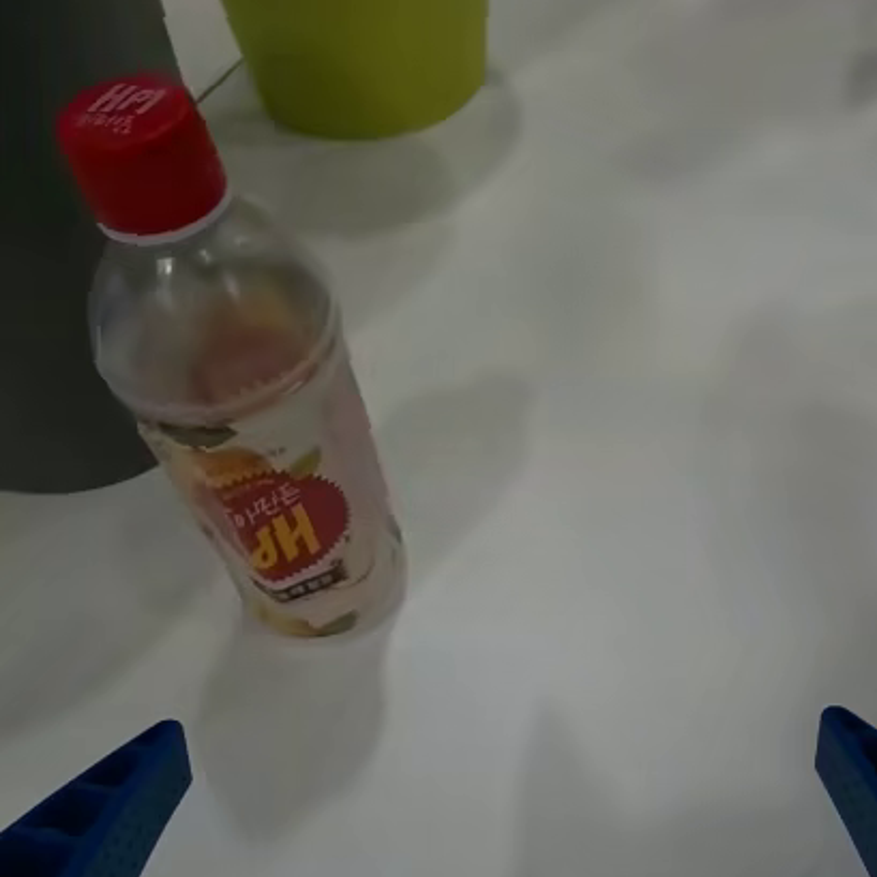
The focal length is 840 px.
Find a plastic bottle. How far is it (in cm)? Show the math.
Location: (245, 376)
Edge pixels: (135, 416), (330, 294)
Size in pixels = sqrt((330 - 135)^2 + (416 - 294)^2) = 230 px
Actual size ≈ 6.1 cm
Distance from the camera = focal length * actual size / size in pixels = 840 * 6.1 / 230 = 22.3 cm
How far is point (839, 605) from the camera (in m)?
0.339
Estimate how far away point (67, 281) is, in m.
0.299
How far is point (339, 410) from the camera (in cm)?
25.2
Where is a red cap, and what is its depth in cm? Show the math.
Location: (144, 151)
Edge pixels: (105, 81), (179, 229)
Size in pixels = sqrt((179 - 105)^2 + (229 - 81)^2) = 165 px
Actual size ≈ 3.7 cm
Distance from the camera = focal length * actual size / size in pixels = 840 * 3.7 / 165 = 18.8 cm
